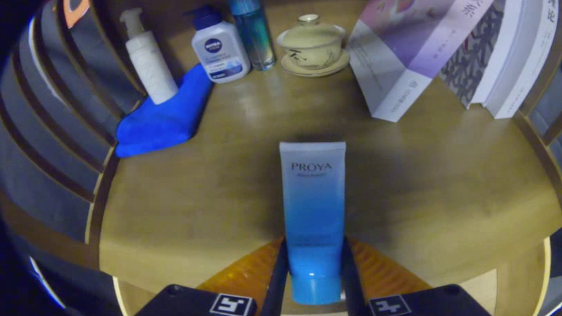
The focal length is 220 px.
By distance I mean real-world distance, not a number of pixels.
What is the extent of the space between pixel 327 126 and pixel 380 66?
83mm

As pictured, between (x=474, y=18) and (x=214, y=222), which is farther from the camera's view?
(x=214, y=222)

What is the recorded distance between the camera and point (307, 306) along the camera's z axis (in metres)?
0.12

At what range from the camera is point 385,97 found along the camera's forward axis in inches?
6.46

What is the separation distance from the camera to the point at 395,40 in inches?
5.62

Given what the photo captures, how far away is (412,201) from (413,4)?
186 mm

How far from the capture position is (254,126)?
0.756 ft

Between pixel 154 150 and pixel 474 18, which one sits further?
pixel 154 150

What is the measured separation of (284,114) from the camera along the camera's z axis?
23.0cm

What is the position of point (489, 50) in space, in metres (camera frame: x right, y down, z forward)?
(0.182, -0.115, 0.105)

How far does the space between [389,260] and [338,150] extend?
0.249 feet

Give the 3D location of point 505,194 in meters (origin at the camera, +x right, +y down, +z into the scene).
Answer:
(0.190, 0.040, 0.113)

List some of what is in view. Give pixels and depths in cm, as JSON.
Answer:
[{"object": "lidded cup", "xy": [312, 44], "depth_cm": 21.1}, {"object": "blue tube", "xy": [313, 215], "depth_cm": 11.9}, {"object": "wooden countertop", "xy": [459, 191], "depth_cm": 13.2}]

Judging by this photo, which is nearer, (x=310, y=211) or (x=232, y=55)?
(x=310, y=211)

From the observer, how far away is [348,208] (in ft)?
0.51

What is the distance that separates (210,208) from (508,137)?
0.31 meters

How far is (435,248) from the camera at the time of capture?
11.6 cm

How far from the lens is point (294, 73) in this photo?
0.26 meters
